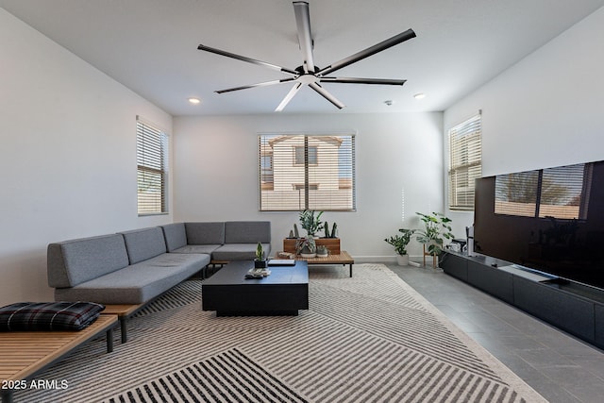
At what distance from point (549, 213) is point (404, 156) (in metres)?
2.87

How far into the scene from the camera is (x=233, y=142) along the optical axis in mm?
5207

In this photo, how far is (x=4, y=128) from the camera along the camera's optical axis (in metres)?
2.31

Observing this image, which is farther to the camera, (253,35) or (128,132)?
(128,132)

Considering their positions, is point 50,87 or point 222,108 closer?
point 50,87

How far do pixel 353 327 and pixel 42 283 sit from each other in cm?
310

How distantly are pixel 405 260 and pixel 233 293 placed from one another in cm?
345

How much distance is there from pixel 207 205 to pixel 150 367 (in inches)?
143

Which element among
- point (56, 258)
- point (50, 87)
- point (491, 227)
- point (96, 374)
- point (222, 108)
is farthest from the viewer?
point (222, 108)

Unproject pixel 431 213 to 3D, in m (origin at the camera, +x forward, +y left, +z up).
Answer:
(5.09, -2.53, -0.24)

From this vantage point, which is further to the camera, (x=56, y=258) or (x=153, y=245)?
(x=153, y=245)

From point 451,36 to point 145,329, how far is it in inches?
164

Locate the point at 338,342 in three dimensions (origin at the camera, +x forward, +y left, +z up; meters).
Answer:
(2.17, -0.30, -1.17)

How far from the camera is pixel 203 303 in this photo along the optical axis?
8.53 feet

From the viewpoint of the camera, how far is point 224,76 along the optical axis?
3510mm

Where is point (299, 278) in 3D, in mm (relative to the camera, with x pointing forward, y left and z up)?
(2793, 25, -826)

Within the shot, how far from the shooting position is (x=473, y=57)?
10.2ft

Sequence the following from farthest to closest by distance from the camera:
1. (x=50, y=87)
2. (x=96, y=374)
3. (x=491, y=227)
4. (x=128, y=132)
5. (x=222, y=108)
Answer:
(x=222, y=108), (x=128, y=132), (x=491, y=227), (x=50, y=87), (x=96, y=374)

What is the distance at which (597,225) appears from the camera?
208 cm

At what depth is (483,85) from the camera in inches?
153

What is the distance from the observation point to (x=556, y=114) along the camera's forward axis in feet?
9.03

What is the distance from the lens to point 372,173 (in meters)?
5.17

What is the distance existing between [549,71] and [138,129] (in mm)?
5460
